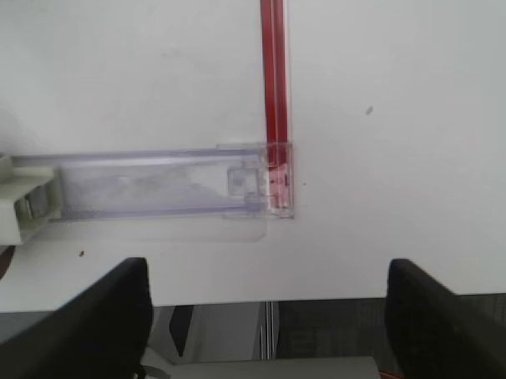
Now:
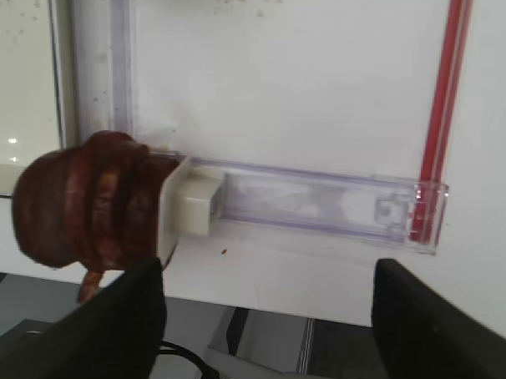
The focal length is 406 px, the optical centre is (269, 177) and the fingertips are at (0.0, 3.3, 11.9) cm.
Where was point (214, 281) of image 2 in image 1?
[79, 287]
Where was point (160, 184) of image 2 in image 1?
out of view
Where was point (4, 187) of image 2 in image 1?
out of view
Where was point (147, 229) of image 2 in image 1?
out of view
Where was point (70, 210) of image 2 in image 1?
out of view
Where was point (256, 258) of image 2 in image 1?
[118, 254]
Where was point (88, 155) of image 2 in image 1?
out of view
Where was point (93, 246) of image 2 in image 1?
out of view
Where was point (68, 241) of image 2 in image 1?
out of view
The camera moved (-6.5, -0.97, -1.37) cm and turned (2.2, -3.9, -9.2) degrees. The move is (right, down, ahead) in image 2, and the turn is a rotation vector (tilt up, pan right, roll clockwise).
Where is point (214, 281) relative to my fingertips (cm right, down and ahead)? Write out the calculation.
Same point in image 1: (79, 287)
Lens distortion: small
Corrected for the turn = (79, 287) rotated by (-2.2, 3.9, 9.2) degrees = (94, 271)
Disparity in x = 94 - 214 = -120 px
Pixels from centre = 94 - 269 = -175 px
Depth = (focal length * move right - pixels from centre * move ahead) / disparity = (406 * (-6.5) - (-175) * (-1.37)) / (-120) = (-2639 - 239.75) / (-120) = -2878.75 / (-120) = 24.0 cm
Right of the camera = (x - centre x) * depth / focal length = (214 - 269) * 24.0 / 406 = -3.3 cm
Down from the camera = (y - centre y) * depth / focal length = (281 - 177) * 24.0 / 406 = 6.1 cm
Offset = (right, down, depth) - fingertips = (-3.3, 6.1, 24.0) - (0.0, 3.3, 11.9) = (-3.3, 2.8, 12.1) cm
Between the fingers? no
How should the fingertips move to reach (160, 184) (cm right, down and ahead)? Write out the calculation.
Same point in image 1: out of view, so can't triangulate
Depth ~ 17.0 cm
Right of the camera = (x - centre x) * depth / focal length = (160 - 269) * 17.0 / 406 = -4.6 cm
Down from the camera = (y - centre y) * depth / focal length = (184 - 177) * 17.0 / 406 = 0.3 cm
Offset = (right, down, depth) - fingertips = (-4.6, 0.3, 17.0) - (0.0, 3.3, 11.9) = (-4.6, -3.0, 5.1) cm
Between the fingers? no
